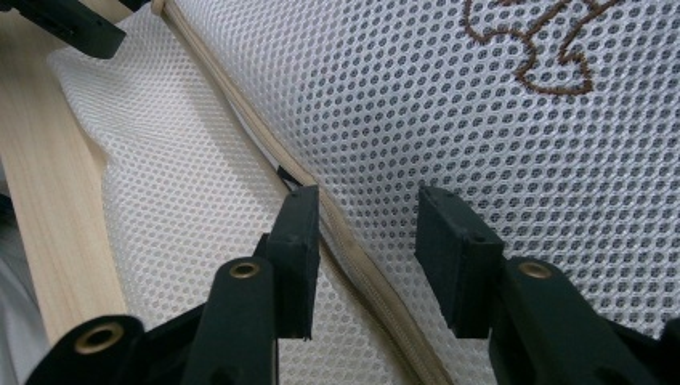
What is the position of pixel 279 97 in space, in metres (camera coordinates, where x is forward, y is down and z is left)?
(0.153, -0.042, 0.026)

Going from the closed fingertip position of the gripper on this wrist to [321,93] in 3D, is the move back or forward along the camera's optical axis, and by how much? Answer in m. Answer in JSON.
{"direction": "forward", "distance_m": 0.024}

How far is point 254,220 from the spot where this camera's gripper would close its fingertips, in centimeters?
6.8

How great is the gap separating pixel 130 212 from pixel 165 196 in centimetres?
1.7

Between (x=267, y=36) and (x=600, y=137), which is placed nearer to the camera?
(x=600, y=137)

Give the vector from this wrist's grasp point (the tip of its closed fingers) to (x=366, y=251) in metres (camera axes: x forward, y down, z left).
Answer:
(0.013, 0.013, -0.001)

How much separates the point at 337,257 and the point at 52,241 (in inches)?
5.64

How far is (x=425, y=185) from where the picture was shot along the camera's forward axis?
10.1 centimetres

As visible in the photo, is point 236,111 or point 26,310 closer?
point 236,111

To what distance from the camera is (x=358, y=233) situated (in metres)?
0.13

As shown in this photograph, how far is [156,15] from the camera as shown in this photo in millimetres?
214

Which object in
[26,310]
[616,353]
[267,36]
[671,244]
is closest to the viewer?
[616,353]

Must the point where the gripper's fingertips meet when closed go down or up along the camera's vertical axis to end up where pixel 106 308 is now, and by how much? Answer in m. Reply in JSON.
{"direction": "down", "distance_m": 0.042}

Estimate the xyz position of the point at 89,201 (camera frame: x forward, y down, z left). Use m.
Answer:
(0.176, 0.004, 0.127)

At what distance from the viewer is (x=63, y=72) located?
214mm

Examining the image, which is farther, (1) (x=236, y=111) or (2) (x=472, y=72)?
(1) (x=236, y=111)

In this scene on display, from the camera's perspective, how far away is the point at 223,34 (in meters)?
0.17

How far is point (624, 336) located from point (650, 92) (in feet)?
0.22

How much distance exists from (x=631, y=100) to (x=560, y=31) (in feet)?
0.09

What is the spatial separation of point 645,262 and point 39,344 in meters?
0.30

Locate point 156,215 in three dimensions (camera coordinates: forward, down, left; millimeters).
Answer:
(164, 11, 86)

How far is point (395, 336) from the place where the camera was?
0.362 ft

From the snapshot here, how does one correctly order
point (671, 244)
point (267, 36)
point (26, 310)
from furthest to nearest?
point (26, 310)
point (267, 36)
point (671, 244)

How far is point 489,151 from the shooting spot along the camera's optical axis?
9.7 cm

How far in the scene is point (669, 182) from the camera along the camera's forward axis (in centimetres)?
8.9

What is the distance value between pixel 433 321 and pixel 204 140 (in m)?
0.14

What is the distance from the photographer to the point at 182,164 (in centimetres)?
17.8
